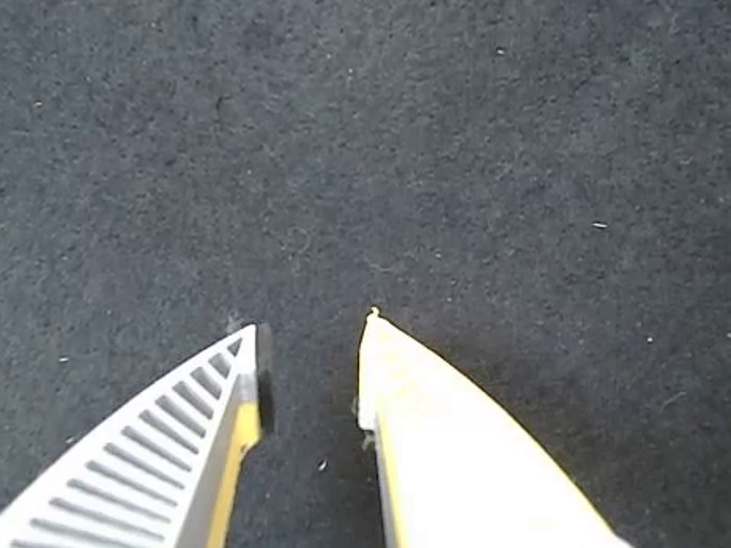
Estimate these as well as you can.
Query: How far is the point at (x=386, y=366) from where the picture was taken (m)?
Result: 0.119 metres, roughly.
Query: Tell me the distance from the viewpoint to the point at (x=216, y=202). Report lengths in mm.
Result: Maybe 154 millimetres.
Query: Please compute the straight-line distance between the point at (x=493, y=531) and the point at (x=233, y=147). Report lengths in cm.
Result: It's about 10.1 centimetres.
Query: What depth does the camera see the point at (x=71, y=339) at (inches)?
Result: The camera is 5.9 inches from the point at (x=71, y=339).
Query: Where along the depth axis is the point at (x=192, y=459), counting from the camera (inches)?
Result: That's 3.8 inches.
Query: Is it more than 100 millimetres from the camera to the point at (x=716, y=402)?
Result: yep
